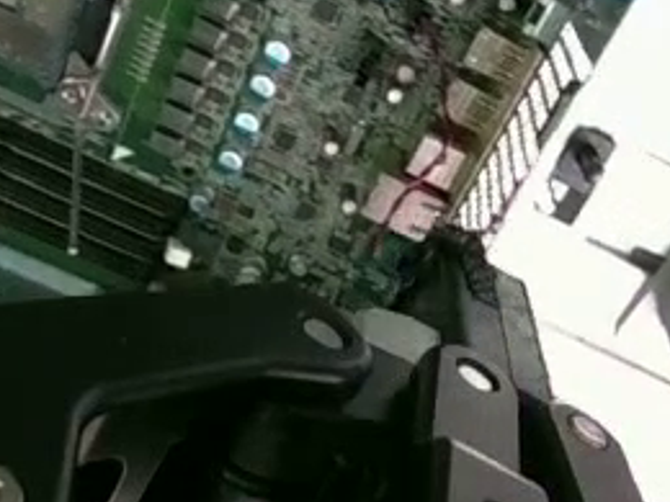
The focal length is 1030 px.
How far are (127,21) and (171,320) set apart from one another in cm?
26.2

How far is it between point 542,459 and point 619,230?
281mm

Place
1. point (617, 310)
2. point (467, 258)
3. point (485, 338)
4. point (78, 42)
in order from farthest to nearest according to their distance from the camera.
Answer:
point (617, 310) > point (78, 42) > point (467, 258) > point (485, 338)

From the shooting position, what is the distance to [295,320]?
114 millimetres

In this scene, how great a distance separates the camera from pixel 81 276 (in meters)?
0.390

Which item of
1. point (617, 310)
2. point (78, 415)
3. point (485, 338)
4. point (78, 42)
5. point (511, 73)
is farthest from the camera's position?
point (617, 310)

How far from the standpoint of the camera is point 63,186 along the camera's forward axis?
1.235 ft

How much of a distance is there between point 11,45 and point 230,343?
277mm

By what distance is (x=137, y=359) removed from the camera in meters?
0.096

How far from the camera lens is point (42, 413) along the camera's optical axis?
8.4cm

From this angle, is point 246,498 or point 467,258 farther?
point 467,258

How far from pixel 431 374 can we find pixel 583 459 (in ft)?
0.067

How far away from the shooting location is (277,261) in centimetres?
38.2

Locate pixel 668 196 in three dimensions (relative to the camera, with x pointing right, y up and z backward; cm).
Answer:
(12.4, 2.0, -37.7)

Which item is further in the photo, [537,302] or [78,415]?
[537,302]

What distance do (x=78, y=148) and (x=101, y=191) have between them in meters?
0.017

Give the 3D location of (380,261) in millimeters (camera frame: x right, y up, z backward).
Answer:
(17, -4, -373)

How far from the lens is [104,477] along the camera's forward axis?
3.80 inches

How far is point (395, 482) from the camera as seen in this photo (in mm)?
103

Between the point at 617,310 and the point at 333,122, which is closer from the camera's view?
the point at 333,122

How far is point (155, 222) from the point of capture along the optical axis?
376 millimetres

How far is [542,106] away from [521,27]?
5.2 centimetres

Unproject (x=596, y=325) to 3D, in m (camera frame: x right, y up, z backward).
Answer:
(0.104, -0.030, -0.402)
